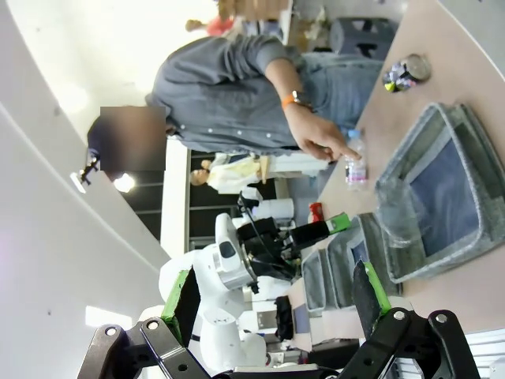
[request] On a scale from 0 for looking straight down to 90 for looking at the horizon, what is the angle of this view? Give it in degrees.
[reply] 86°.
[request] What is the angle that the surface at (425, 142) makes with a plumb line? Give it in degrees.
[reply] 4°.
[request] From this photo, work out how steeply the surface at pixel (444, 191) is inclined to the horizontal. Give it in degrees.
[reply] 1°.
